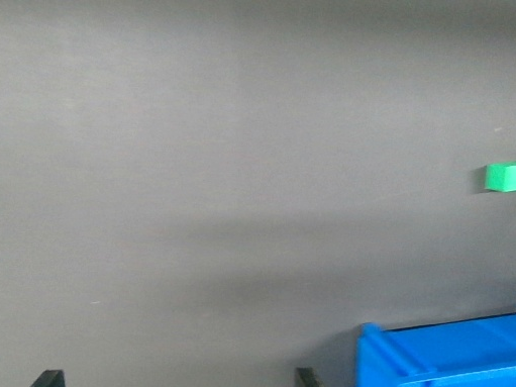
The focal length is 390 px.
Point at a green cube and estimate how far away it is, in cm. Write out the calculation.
Pixel: (504, 177)
Edges: (505, 163), (505, 191)
Span in pixels = 191 - 163 = 28 px
True span ≈ 3.9 cm
Distance = focal length · true span / span in pixels = 390 · 3.9 / 28 = 54.3 cm
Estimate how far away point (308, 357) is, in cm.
61.5
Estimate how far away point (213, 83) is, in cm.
49.1
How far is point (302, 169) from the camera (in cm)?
53.1
